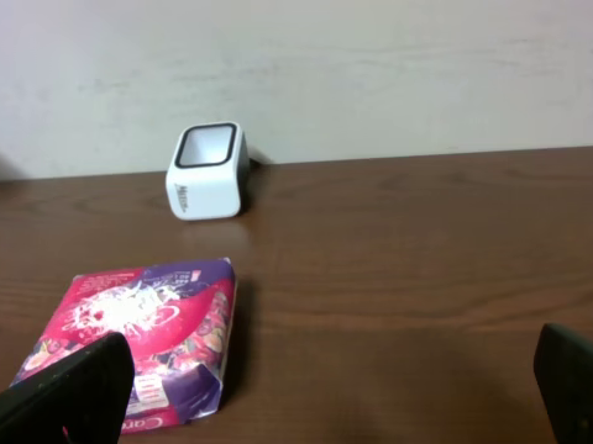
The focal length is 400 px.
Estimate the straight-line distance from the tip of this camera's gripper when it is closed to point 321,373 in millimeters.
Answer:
207

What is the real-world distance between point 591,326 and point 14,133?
802mm

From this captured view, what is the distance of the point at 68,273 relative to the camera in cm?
44.8

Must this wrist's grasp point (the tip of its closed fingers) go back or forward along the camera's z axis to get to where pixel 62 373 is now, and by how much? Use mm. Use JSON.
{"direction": "back", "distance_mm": 19}

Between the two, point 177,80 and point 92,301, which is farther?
point 177,80

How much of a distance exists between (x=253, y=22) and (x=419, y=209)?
321 millimetres

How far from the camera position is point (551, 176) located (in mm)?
474

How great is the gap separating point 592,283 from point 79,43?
676 mm

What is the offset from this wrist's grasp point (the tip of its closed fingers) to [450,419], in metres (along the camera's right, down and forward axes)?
(0.088, 0.088, 0.146)

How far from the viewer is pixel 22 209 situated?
61.2cm

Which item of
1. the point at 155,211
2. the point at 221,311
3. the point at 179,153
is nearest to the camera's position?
the point at 221,311

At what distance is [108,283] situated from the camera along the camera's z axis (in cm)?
31.6

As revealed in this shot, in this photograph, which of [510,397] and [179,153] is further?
[179,153]

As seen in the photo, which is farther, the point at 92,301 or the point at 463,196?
the point at 463,196

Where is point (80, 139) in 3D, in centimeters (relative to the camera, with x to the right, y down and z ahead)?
(-33.9, -13.0, 65.6)

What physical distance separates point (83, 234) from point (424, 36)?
0.496 meters

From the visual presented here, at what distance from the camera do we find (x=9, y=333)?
37.9 cm

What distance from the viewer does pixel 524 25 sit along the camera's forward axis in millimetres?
469

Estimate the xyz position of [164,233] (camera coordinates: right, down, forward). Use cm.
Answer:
(-15.6, 1.4, 49.1)

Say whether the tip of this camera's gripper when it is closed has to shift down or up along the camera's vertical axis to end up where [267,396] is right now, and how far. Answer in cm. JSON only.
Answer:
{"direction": "down", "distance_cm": 8.6}

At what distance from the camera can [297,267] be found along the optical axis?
0.398 metres

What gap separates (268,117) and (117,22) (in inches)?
9.17

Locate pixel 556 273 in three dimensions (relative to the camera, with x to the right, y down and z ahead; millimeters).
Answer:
(227, 45, 332)

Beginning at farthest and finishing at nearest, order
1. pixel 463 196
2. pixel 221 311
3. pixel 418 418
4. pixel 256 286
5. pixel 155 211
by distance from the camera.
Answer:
pixel 155 211, pixel 463 196, pixel 256 286, pixel 221 311, pixel 418 418

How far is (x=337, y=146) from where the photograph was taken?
0.592 m

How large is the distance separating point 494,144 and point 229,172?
37.5 centimetres

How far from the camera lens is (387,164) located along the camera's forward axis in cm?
56.8
